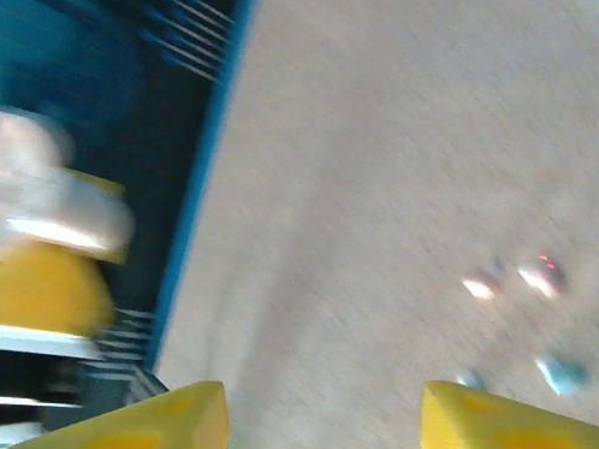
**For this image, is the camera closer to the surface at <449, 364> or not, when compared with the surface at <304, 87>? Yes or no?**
yes

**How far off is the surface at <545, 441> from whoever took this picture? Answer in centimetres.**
6.8 centimeters

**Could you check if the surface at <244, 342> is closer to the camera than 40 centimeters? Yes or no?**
no

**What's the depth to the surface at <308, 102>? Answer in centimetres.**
59.4 centimeters

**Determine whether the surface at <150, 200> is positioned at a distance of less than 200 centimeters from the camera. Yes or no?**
yes

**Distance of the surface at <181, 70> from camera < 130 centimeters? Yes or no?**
yes

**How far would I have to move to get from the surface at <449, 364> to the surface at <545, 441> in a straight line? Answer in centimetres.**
30.9 centimeters

